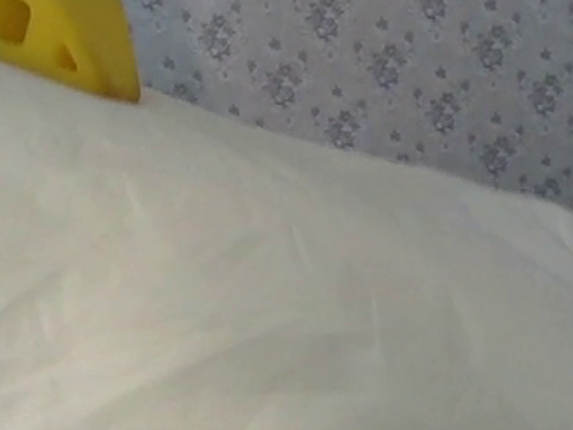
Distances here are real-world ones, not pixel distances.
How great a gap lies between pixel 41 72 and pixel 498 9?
65.5cm

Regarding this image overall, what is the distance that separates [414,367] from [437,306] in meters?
0.013

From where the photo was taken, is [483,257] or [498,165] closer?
[483,257]

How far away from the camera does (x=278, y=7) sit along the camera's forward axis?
0.710m

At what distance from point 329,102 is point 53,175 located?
2.082ft

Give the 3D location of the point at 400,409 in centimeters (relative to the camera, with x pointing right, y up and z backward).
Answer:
(2.3, -4.0, -14.0)

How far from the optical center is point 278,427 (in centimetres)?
14.2

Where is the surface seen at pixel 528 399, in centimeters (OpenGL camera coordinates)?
(4.9, -3.8, -13.9)

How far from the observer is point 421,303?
0.141 meters

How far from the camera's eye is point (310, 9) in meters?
0.712

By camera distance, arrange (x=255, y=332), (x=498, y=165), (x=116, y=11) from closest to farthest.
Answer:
(x=255, y=332), (x=116, y=11), (x=498, y=165)

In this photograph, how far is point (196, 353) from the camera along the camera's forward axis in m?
0.140

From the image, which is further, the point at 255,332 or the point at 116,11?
the point at 116,11

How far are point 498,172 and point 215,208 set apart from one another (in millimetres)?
719

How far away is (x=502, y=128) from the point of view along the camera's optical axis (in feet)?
2.561

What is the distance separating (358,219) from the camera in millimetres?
145

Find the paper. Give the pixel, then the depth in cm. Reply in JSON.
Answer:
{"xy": [255, 343], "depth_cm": 14.0}

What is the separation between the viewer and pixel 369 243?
143 mm
